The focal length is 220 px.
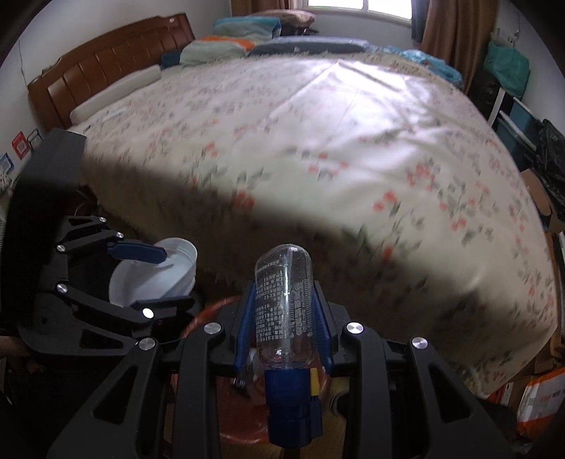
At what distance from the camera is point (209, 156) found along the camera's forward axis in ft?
0.816

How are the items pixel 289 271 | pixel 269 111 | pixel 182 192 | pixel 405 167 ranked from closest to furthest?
1. pixel 289 271
2. pixel 405 167
3. pixel 182 192
4. pixel 269 111

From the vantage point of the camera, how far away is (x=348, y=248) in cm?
18.2

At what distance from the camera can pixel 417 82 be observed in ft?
1.660

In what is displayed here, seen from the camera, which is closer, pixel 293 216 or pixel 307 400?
pixel 307 400

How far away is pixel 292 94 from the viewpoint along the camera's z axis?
1.229 feet

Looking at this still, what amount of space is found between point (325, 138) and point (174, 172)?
0.653 feet

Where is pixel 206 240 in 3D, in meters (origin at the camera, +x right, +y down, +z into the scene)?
(-0.108, 0.009, 0.311)

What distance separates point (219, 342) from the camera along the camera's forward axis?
71 millimetres

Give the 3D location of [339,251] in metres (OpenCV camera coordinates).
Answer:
(0.053, 0.015, 0.190)

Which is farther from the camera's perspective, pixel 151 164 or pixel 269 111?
pixel 269 111

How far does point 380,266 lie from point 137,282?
0.226 metres

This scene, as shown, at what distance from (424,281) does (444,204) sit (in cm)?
8.8

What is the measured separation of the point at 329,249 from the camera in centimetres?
19.5

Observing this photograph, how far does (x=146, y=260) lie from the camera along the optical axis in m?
0.174

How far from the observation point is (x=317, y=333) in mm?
82

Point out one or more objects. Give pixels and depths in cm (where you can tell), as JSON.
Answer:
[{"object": "wooden headboard", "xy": [105, 71]}, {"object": "floral sheet", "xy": [317, 123], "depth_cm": 28.0}, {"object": "cup", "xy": [141, 282], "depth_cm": 17.4}, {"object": "clear plastic bottle", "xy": [284, 311]}]

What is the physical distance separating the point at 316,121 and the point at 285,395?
318 mm
